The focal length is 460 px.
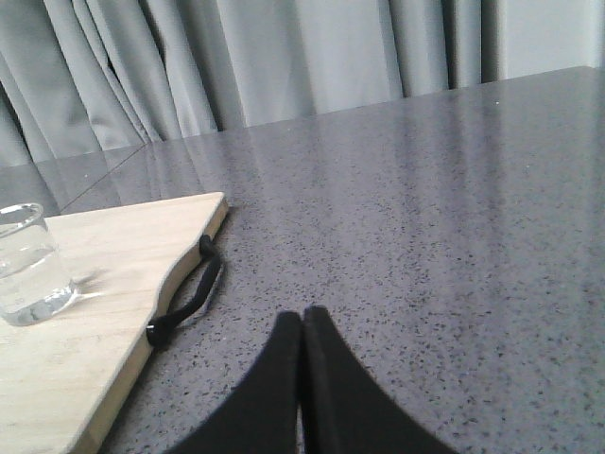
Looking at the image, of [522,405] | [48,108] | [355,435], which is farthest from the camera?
[48,108]

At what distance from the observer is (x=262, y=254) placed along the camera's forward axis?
0.34 metres

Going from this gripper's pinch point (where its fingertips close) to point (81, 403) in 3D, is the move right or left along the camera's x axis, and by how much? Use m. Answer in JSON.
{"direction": "left", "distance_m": 0.100}

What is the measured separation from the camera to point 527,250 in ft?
0.93

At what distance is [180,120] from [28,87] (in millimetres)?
234

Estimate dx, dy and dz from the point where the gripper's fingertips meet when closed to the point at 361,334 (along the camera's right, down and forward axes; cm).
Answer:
(2.8, 3.0, 12.5)

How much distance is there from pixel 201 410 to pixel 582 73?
658mm

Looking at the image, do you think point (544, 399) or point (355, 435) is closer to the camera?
point (355, 435)

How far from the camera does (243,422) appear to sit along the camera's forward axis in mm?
68

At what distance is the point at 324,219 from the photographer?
0.38 meters

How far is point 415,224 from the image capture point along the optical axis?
339mm

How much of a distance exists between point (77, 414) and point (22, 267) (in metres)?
0.11

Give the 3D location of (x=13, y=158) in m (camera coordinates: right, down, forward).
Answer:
(-0.498, -0.099, 0.795)

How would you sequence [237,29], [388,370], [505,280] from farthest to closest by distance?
[237,29] → [505,280] → [388,370]

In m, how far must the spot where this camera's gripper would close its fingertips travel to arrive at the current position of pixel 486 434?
0.10

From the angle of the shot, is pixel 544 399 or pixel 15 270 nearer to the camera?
pixel 544 399

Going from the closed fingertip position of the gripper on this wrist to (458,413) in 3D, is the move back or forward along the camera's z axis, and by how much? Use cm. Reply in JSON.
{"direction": "forward", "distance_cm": 7.1}

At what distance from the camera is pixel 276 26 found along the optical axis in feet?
2.25

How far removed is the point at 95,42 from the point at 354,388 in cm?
74.4

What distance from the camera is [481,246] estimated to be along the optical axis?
11.65 inches

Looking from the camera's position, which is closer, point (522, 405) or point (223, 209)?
point (522, 405)

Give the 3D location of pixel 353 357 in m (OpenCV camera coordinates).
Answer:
(0.009, 0.027, 0.089)

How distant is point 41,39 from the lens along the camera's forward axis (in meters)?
0.72

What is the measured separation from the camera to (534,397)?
0.618 feet

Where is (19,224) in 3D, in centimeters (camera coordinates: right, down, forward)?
(-16.3, 0.4, 26.6)

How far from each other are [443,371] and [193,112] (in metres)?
0.62

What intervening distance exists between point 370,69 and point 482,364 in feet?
1.85
